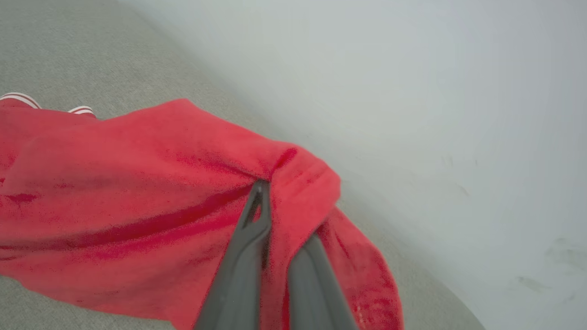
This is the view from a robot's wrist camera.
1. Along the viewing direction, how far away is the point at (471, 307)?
It's 0.578 m away.
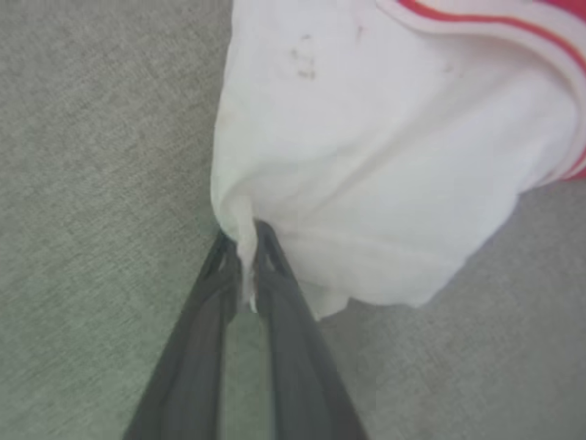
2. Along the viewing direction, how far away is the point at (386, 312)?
It's 0.112 m away.
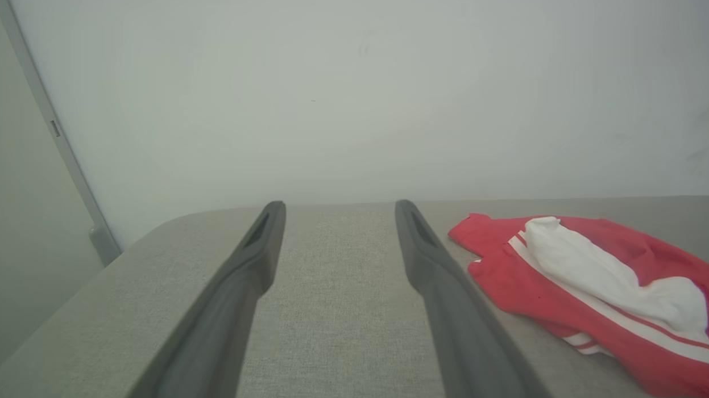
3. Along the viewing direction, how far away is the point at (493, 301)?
It's 0.274 m away.
